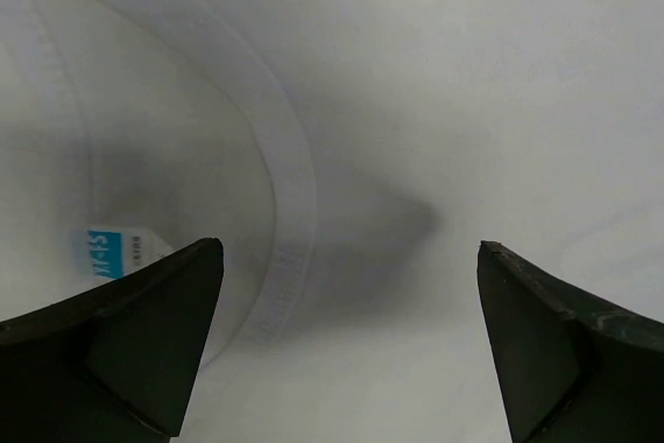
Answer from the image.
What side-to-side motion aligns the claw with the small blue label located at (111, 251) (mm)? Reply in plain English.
It's 81 mm to the left.
